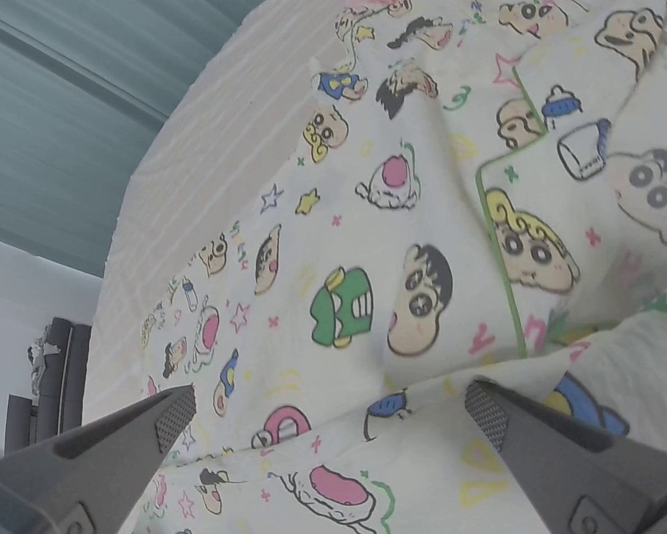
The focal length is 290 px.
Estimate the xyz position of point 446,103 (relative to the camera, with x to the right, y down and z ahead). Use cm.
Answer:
(7.5, -10.4, 16.3)

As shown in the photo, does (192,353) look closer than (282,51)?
Yes

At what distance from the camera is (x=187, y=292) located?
1.009 feet

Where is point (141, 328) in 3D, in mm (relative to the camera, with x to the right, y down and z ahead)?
(-301, 101, 397)

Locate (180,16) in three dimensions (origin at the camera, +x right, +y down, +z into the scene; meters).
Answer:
(-0.679, -1.102, 0.902)

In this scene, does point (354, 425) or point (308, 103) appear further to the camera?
point (308, 103)

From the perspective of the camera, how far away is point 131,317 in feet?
1.49

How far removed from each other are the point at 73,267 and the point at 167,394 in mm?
2632

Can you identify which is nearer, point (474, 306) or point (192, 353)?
point (474, 306)

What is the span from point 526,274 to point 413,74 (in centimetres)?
14.1

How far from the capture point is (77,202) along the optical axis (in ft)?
4.64

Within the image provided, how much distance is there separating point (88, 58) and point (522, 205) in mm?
1728

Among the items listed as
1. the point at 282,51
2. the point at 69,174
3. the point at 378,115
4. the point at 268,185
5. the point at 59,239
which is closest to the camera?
the point at 378,115

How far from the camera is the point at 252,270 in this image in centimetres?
23.8

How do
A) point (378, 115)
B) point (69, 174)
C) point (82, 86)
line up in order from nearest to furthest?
1. point (378, 115)
2. point (82, 86)
3. point (69, 174)

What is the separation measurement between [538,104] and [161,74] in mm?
1589

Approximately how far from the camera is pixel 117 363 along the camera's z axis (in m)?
0.45

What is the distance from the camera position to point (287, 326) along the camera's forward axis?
0.19 m

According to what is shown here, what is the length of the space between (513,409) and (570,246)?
0.251ft

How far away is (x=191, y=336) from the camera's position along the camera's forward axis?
10.90 inches

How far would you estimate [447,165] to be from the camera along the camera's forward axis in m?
0.13

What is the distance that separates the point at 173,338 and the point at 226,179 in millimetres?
206

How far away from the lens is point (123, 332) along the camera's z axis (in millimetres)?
468
